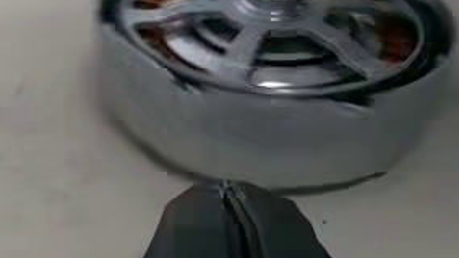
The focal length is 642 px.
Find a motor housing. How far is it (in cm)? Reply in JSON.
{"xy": [273, 106], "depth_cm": 14.4}
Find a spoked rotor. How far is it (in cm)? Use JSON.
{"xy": [273, 26], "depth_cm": 16.1}
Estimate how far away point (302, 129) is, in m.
0.146
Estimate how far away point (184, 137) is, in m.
0.155
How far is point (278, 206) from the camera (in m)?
0.084
